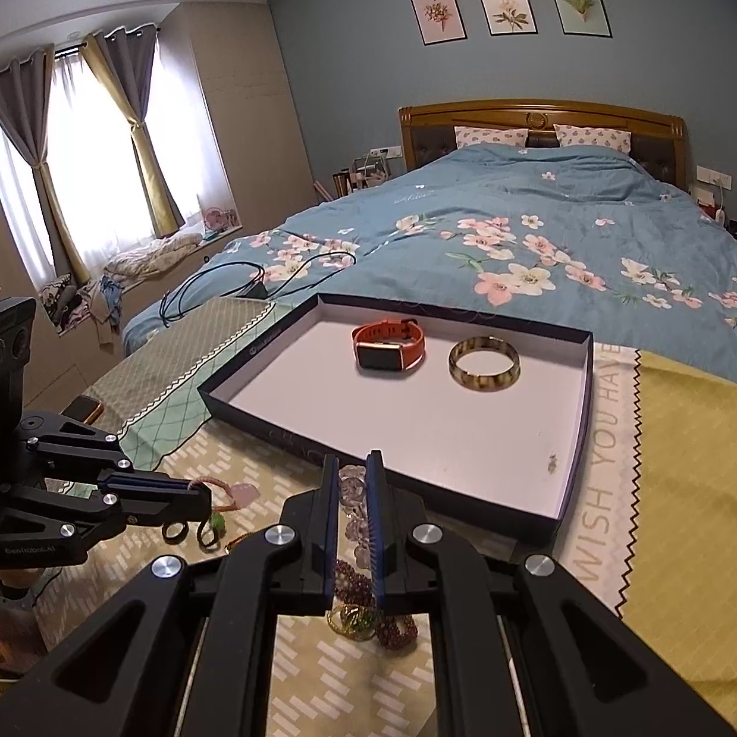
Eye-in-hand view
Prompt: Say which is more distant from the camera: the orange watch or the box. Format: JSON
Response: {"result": "orange watch"}

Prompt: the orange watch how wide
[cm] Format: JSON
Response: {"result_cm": 6.2}

